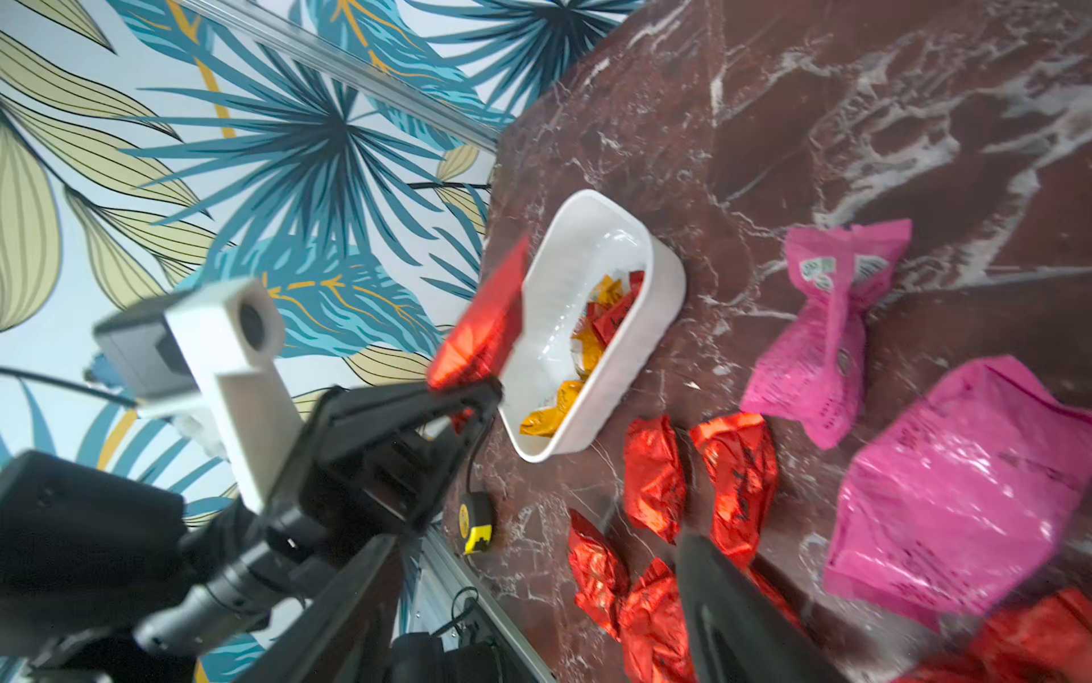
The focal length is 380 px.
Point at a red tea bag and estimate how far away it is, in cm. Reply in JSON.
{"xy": [600, 575], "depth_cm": 33.2}
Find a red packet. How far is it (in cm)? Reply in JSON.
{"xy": [654, 468], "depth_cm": 30.4}
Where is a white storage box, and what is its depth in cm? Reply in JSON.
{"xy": [597, 243], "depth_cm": 43.1}
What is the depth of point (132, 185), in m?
0.517
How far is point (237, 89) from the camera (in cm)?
58.0
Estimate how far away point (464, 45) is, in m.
0.588
